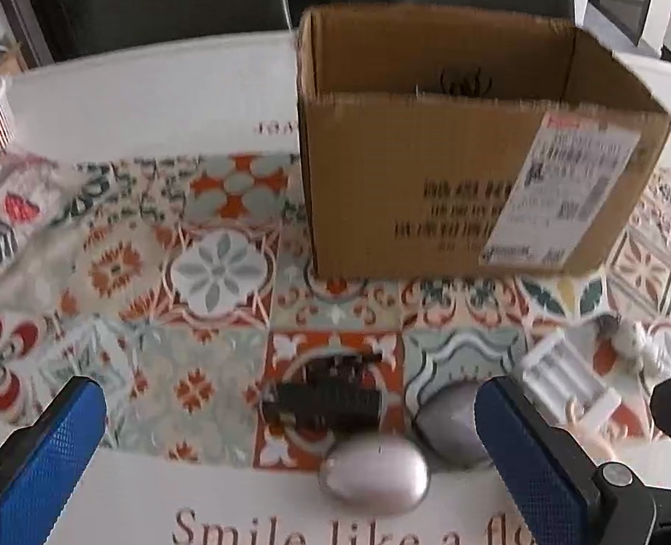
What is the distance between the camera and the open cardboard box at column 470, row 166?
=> 0.243 metres
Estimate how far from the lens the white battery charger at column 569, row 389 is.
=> 0.274 metres
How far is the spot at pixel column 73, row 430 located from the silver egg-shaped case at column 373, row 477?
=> 0.180 metres
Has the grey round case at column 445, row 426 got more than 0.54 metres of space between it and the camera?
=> no
